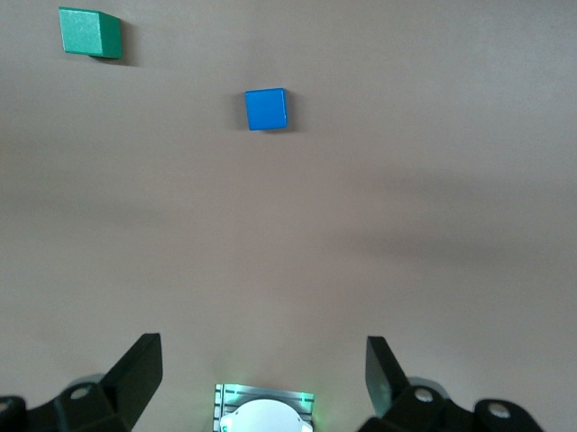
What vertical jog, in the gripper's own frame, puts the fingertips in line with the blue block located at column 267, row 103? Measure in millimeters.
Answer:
Up by 172 mm
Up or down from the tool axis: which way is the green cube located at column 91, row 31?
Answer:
Up
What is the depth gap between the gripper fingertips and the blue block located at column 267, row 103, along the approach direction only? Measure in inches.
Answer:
Approximately 11.9 in
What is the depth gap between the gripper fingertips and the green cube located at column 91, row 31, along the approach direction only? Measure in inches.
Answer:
Approximately 11.3 in
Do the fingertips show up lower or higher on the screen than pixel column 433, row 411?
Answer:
Higher
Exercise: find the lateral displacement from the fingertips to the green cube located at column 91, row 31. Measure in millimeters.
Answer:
Left by 228 mm
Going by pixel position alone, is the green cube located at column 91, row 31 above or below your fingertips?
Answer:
Above
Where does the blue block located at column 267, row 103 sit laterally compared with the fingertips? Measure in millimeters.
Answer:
Left by 16 mm
